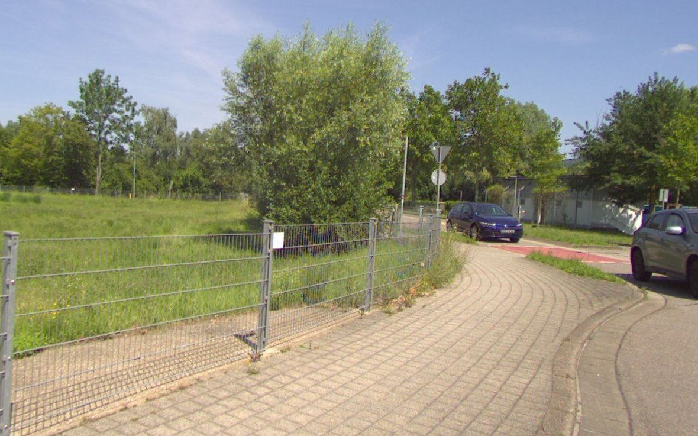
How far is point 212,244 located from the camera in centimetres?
1872

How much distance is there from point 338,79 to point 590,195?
124ft

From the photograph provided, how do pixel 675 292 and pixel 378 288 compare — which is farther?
pixel 675 292

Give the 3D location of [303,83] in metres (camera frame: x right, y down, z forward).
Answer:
(-1.45, -4.10, 18.47)

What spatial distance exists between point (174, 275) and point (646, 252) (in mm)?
10151

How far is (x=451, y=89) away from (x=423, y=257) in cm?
4285

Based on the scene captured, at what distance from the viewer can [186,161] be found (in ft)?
252

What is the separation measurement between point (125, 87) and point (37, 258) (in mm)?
54060

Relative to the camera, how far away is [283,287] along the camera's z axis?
296 inches

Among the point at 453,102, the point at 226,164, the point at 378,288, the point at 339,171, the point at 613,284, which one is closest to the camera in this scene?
the point at 378,288

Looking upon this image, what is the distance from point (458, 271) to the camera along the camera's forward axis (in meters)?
10.2

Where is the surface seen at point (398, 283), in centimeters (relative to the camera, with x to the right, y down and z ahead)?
(70, 93, 894)

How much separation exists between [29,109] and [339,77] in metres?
55.0

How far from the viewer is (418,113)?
61.3m

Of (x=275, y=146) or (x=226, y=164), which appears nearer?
(x=275, y=146)

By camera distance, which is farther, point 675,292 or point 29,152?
point 29,152

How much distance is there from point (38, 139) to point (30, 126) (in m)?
3.00

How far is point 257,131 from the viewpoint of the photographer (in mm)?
18486

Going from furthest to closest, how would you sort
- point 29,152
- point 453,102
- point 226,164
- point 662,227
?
point 29,152, point 453,102, point 226,164, point 662,227

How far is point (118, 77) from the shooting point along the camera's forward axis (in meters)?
61.9

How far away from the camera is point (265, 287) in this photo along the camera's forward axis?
24.9 ft

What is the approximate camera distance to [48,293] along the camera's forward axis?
7962mm

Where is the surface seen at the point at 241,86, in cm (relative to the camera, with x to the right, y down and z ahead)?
(-370, -436, 1980)
